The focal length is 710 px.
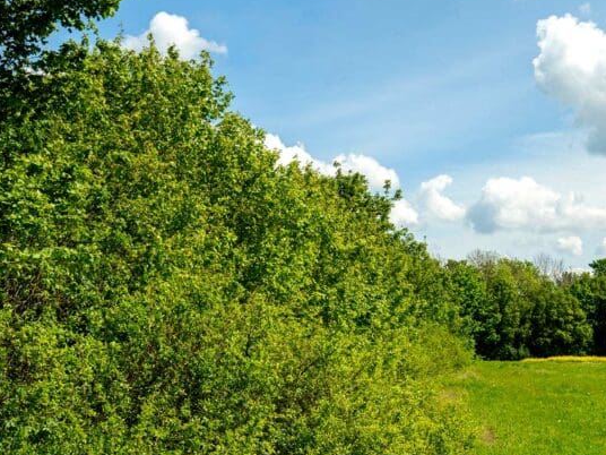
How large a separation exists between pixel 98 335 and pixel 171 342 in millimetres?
1379

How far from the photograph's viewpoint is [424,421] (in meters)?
16.4

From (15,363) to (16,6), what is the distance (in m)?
8.78

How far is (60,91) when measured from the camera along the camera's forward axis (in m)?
17.9

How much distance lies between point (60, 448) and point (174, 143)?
14535mm

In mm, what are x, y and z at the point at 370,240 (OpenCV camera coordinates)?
(3767, 736, 38985)

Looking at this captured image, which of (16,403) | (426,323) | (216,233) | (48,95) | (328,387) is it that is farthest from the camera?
(426,323)

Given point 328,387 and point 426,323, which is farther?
point 426,323

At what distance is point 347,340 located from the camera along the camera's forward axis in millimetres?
15768

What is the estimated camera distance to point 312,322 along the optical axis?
18.2 meters

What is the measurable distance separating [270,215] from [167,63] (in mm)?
7853

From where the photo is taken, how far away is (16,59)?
17802mm

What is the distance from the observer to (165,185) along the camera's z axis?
20.2 meters

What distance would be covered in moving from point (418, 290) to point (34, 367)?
41804 mm

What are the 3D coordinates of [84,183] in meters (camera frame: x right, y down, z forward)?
(-4.40, -0.87, 15.12)

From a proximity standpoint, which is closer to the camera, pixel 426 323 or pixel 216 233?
pixel 216 233

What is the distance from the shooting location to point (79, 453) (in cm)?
1185

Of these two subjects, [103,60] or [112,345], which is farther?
[103,60]

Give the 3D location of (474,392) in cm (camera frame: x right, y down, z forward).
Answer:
(1234, 1187, 4964)

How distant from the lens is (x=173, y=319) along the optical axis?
13.9 meters

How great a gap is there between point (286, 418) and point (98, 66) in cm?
1222

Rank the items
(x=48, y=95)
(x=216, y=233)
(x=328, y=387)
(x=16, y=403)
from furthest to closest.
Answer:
(x=216, y=233)
(x=48, y=95)
(x=328, y=387)
(x=16, y=403)

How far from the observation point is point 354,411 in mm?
14892
